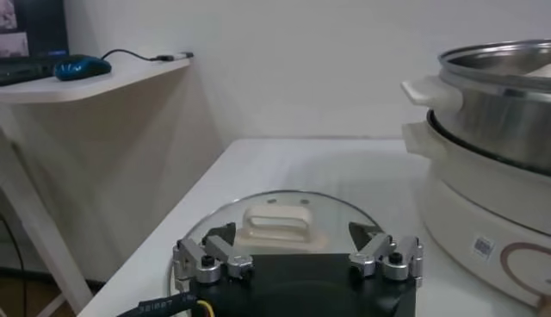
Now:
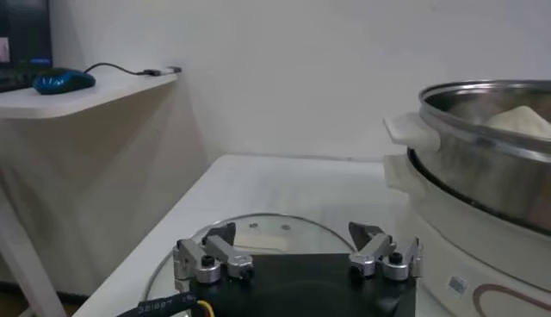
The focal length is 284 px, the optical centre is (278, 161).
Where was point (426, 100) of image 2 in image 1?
[447, 61]
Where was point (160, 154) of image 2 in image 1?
[176, 141]
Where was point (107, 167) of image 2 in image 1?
[125, 156]
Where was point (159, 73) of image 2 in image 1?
[172, 58]
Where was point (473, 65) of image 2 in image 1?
[493, 31]
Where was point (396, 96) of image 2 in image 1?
[412, 69]
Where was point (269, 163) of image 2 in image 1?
[283, 144]
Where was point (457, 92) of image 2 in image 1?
[478, 56]
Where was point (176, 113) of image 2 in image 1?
[190, 99]
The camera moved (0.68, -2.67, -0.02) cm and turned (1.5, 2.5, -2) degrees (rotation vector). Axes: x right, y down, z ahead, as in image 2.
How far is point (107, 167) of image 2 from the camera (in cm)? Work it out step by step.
In image 1: (125, 156)
Lens distortion: small
Without the rotation = (125, 156) rotated by (-1.5, -2.5, 2) degrees = (109, 158)
Shift in y = 158 - 167 = -9 px, too small to triangulate
Estimated depth: about 84.2 cm
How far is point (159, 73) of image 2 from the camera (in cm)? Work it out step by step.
In image 1: (172, 58)
Lens distortion: small
Without the rotation = (172, 58) rotated by (-1.5, -2.5, 2) degrees = (162, 61)
Shift in y = 61 - 73 = -12 px
Pixels from centre = 61 - 161 = -100 px
Depth = (focal length * move down - pixels from centre * move ahead) / shift = (284 * (-2.67) - (-100) * (-0.02)) / (-12) = (-758.28 - 2) / (-12) = -760.28 / (-12) = 63.4 cm
